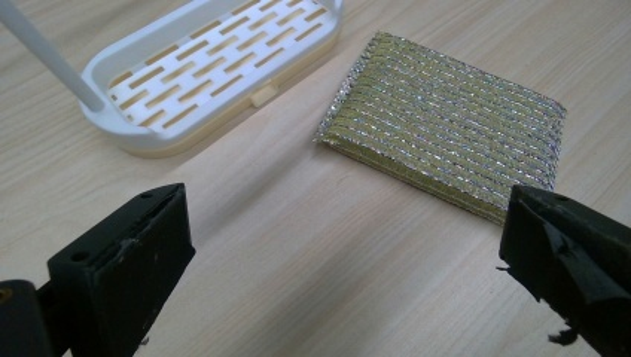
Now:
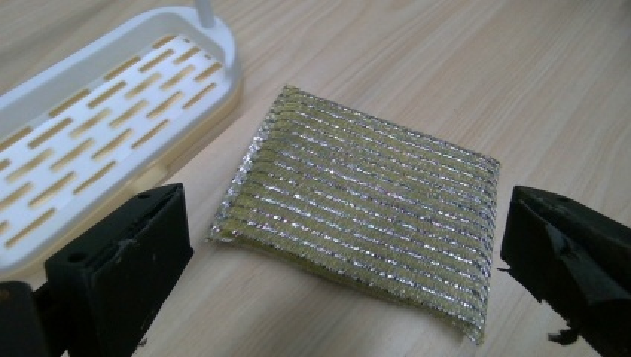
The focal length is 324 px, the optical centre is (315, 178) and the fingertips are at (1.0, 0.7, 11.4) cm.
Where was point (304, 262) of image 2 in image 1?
[393, 164]
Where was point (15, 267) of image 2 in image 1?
[170, 142]
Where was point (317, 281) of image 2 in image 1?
[400, 186]
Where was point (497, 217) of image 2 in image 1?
[561, 153]
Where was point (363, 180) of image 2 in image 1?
[445, 107]
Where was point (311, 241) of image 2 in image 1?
[401, 147]
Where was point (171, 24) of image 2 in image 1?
out of view
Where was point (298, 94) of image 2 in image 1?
[391, 37]
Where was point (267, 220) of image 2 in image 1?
[365, 128]
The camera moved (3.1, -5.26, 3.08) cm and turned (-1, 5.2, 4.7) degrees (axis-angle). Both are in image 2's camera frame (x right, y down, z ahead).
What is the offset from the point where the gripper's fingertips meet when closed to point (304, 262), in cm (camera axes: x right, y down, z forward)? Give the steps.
Same point in image 1: (393, 164)
Lens distortion: small
Without the rotation = (393, 164) rotated by (1, -5.2, -4.7) degrees = (361, 154)
Parallax in y = 154 - 262 = -108 px
Pixels from centre = 154 - 178 = -24 px
Depth = (focal length · move down - pixels from centre · move ahead) / parallax = (324 · (-5.26) - (-24) · 3.08) / (-108) = (-1704.24 - (-73.92)) / (-108) = -1630.32 / (-108) = 15.1 cm
Right of the camera = (x - centre x) · depth / focal length = (304 - 315) · 15.1 / 324 = -0.5 cm
Down from the camera = (y - centre y) · depth / focal length = (262 - 178) · 15.1 / 324 = 3.9 cm
From the fingertips = (right, down, depth) - fingertips = (-0.5, 3.9, 15.1) - (1.0, 0.7, 11.4) = (-1.5, 3.2, 3.7) cm
If I closed now, would that point be between the fingertips? no
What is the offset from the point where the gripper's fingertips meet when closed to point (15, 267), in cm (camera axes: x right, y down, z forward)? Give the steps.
Same point in image 1: (170, 142)
Lens distortion: small
Without the rotation = (170, 142) rotated by (1, -5.2, -4.7) degrees = (130, 148)
Parallax in y = 148 - 267 = -119 px
Pixels from centre = 148 - 178 = -30 px
Depth = (focal length · move down - pixels from centre · move ahead) / parallax = (324 · (-5.26) - (-30) · 3.08) / (-119) = (-1704.24 - (-92.4)) / (-119) = -1611.84 / (-119) = 13.5 cm
Right of the camera = (x - centre x) · depth / focal length = (15 - 315) · 13.5 / 324 = -12.5 cm
Down from the camera = (y - centre y) · depth / focal length = (267 - 178) · 13.5 / 324 = 3.7 cm
From the fingertips = (right, down, depth) - fingertips = (-12.5, 3.7, 13.5) - (1.0, 0.7, 11.4) = (-13.5, 3.0, 2.1) cm
If I closed now, would that point be between the fingertips? no
